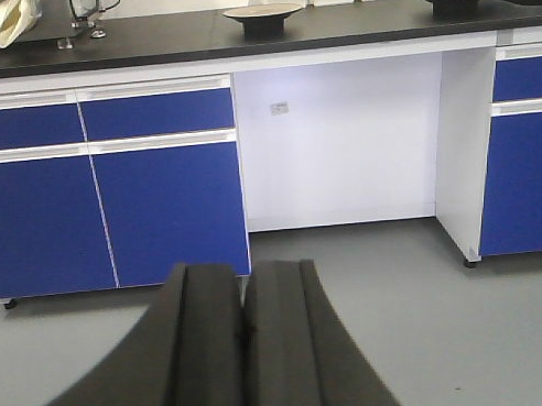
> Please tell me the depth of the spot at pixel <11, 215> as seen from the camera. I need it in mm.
1477 millimetres
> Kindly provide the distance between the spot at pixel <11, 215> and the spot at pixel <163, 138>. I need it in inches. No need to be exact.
19 inches
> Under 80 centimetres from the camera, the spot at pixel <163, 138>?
no
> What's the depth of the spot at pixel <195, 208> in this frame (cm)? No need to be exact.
151 centimetres
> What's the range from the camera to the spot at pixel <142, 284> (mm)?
1609 millimetres
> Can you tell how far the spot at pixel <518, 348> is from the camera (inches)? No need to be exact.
56 inches
